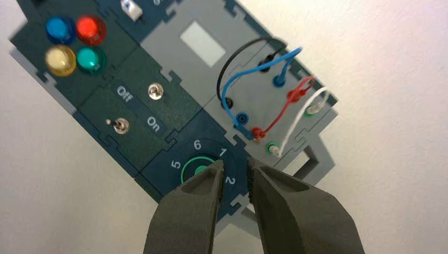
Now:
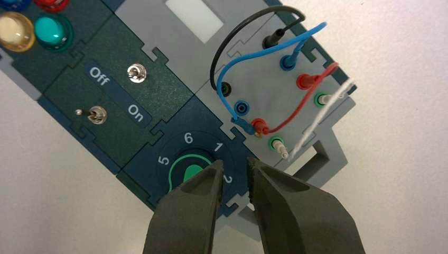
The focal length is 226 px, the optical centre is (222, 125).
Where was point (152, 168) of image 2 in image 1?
[166, 171]
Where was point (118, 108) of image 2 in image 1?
[139, 120]
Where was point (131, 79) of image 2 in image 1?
[151, 96]
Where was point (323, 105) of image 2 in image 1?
[310, 115]
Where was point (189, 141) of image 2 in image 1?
[198, 147]
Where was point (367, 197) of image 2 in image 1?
[362, 204]
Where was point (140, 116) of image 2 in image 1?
[157, 126]
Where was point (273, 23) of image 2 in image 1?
[265, 50]
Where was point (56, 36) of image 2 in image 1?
[92, 63]
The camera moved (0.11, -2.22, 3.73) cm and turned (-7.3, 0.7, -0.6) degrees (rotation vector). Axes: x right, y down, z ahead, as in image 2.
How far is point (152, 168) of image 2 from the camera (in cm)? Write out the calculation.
In image 1: (166, 171)
Lens distortion: small
Without the rotation = (166, 171) rotated by (7.3, -0.7, 0.6) degrees = (164, 141)
Parallax in y = 141 - 168 = -27 px
Pixels from centre = 141 - 125 = 16 px
Depth = (focal length * move down - pixels from centre * move ahead) / parallax = (226 * (-2.22) - 16 * 3.73) / (-27) = (-501.72 - 59.68) / (-27) = -561.4 / (-27) = 20.8 cm
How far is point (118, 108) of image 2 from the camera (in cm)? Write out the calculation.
In image 1: (139, 120)
Lens distortion: small
Without the rotation = (139, 120) rotated by (7.3, -0.7, 0.6) degrees = (135, 90)
Parallax in y = 90 - 108 = -18 px
Pixels from centre = 90 - 125 = -35 px
Depth = (focal length * move down - pixels from centre * move ahead) / parallax = (226 * (-2.22) - (-35) * 3.73) / (-18) = (-501.72 - (-130.55)) / (-18) = -371.17 / (-18) = 20.6 cm
